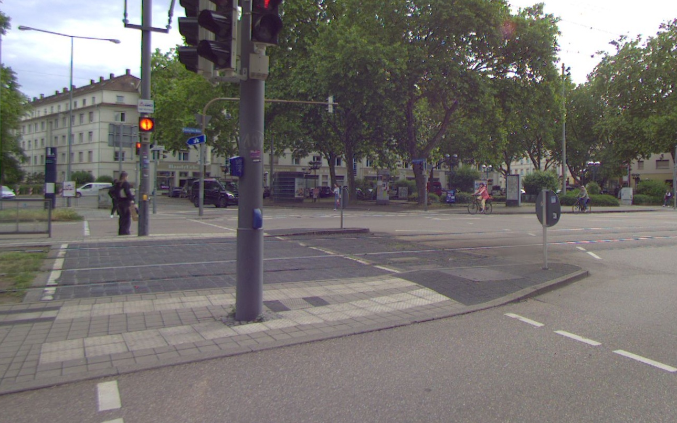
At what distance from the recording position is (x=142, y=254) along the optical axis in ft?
34.9

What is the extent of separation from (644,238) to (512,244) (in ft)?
13.0

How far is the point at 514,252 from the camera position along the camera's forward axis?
34.9 feet

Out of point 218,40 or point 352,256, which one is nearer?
point 218,40

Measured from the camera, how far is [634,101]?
63.8m

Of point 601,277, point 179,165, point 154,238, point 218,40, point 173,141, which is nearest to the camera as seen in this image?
point 218,40

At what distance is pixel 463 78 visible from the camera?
32704 millimetres

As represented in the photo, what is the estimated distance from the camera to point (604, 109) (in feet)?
220

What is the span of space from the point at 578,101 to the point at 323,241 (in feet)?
232

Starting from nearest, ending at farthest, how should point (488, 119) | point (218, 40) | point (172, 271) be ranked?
point (218, 40)
point (172, 271)
point (488, 119)

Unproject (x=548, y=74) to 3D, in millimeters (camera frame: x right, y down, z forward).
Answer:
(15489, -9673, 36501)

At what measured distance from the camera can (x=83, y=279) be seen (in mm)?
8031

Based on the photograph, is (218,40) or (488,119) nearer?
(218,40)

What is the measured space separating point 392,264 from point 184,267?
3.52 m

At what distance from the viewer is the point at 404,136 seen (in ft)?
153

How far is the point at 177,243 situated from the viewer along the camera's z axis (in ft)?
41.3

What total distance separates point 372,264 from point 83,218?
17851 mm

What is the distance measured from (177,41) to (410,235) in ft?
32.4

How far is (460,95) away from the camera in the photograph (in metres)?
30.9

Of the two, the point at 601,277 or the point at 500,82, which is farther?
the point at 500,82

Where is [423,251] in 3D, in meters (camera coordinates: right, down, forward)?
(1.85, 0.82, 11.10)

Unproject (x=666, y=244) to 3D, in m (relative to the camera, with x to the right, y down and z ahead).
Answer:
(7.85, 0.79, 11.82)

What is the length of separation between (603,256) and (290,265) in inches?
245
